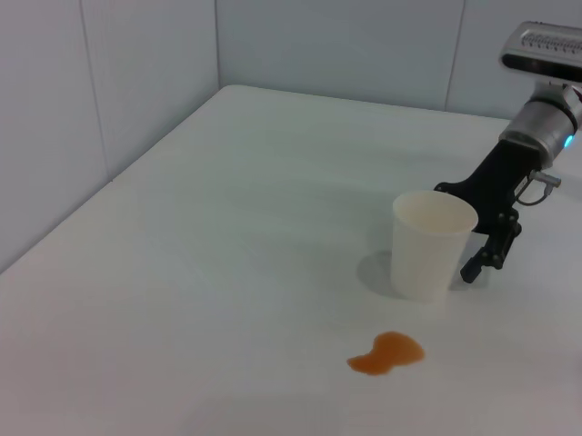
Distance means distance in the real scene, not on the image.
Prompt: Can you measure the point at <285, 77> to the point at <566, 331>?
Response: 0.58 meters

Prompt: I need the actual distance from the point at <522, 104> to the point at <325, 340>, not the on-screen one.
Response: 0.57 meters

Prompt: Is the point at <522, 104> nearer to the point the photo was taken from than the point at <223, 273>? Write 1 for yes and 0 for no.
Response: 0

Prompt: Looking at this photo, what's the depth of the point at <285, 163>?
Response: 0.70 meters

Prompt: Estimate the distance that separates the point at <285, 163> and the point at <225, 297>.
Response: 0.26 meters

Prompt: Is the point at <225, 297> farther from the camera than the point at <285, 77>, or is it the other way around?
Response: The point at <285, 77>

